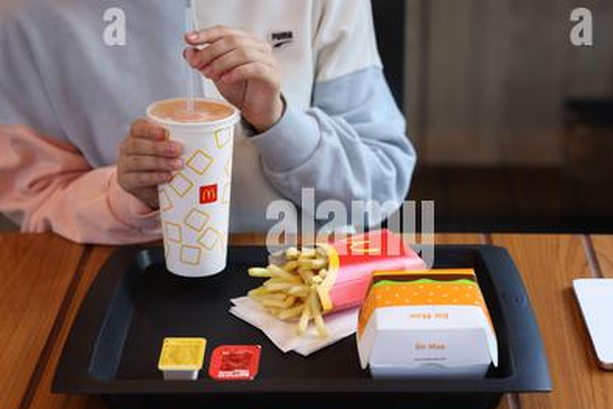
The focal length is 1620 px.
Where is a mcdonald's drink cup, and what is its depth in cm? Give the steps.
Pixel: (198, 185)
Edge pixels: (195, 277), (199, 98)
Size in the image = √((199 − 195)² + (277 − 98)²) = 179 px
Physical size ≈ 15.5 cm
Distance from the camera = focal length × physical size / size in the image = 1620 × 15.5 / 179 = 140.3 cm
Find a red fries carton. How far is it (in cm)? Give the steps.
Pixel: (361, 266)
Edge pixels: (319, 293), (403, 241)
Size in the image = √((403 − 319)² + (293 − 241)²) = 99 px
Physical size ≈ 8.5 cm
Distance from the camera = focal length × physical size / size in the image = 1620 × 8.5 / 99 = 139.1 cm
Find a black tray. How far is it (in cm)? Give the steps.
Pixel: (282, 377)
Edge pixels: (67, 339), (543, 353)
Size in the image = √((543 − 67)² + (353 − 339)²) = 476 px
Physical size ≈ 39.6 cm
Distance from the camera = focal length × physical size / size in the image = 1620 × 39.6 / 476 = 134.8 cm
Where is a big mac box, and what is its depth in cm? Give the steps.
Pixel: (427, 325)
Edge pixels: (358, 321), (493, 330)
Size in the image = √((493 − 358)² + (330 − 321)²) = 135 px
Physical size ≈ 10.8 cm
Distance from the camera = focal length × physical size / size in the image = 1620 × 10.8 / 135 = 129.6 cm
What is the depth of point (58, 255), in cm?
153.0
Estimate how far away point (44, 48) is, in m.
1.60
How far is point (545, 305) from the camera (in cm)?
144.2
